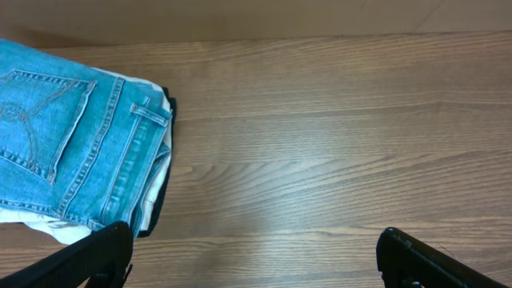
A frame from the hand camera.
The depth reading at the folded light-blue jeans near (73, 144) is 33.3 cm.
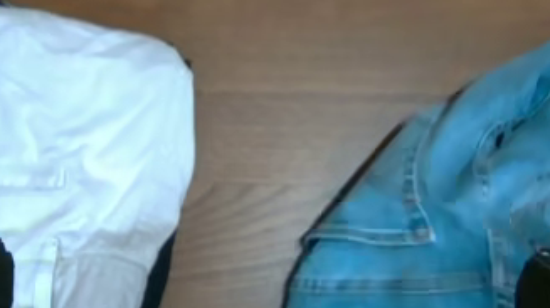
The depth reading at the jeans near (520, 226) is 41.6 cm.
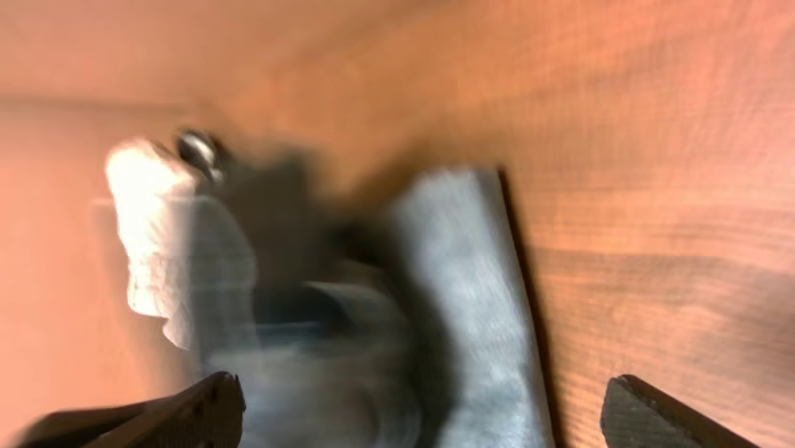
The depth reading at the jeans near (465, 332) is 24.8 cm.
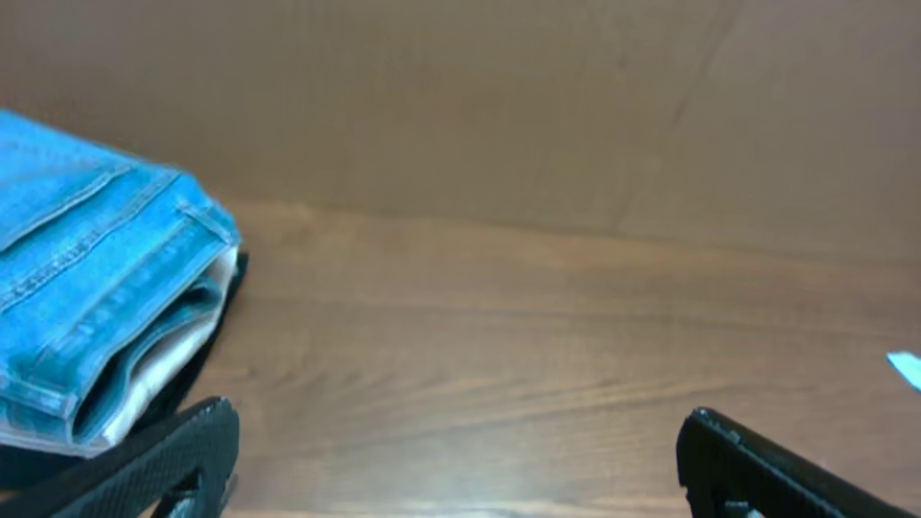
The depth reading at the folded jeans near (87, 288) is 30.5 cm.
